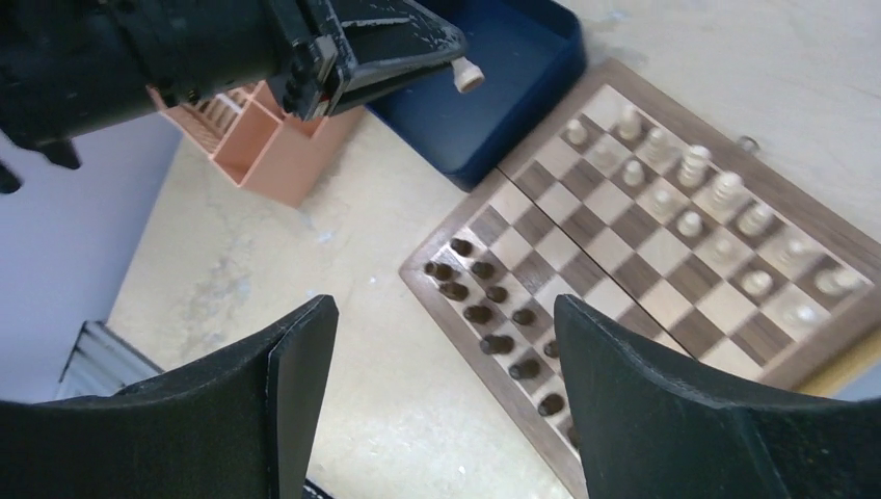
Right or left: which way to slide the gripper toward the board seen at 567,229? For alignment with the board seen at 567,229, the direction of travel is right.
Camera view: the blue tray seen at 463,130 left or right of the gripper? To bring the tool in line with the blue tray seen at 463,130, nudge it right.
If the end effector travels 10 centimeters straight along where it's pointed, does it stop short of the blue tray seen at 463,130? Yes
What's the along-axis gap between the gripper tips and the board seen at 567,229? Along the tool axis, the board seen at 567,229 sits beyond the tool tip by 18.6 centimeters.
